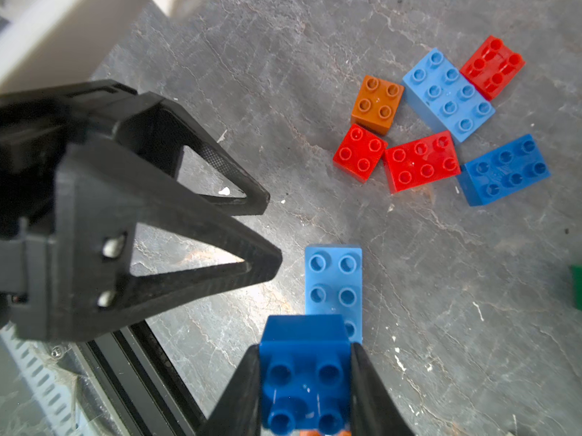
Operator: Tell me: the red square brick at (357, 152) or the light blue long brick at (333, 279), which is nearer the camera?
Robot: I'd say the light blue long brick.
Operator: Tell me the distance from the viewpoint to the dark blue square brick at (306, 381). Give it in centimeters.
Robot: Its depth is about 8.4 cm.
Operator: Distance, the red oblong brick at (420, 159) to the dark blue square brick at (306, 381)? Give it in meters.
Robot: ~0.164 m
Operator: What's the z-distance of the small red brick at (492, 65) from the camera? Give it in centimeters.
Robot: 17.0 cm, roughly.
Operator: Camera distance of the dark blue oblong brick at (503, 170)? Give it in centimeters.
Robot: Depth: 16.9 cm.
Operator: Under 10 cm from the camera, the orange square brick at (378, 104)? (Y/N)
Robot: N
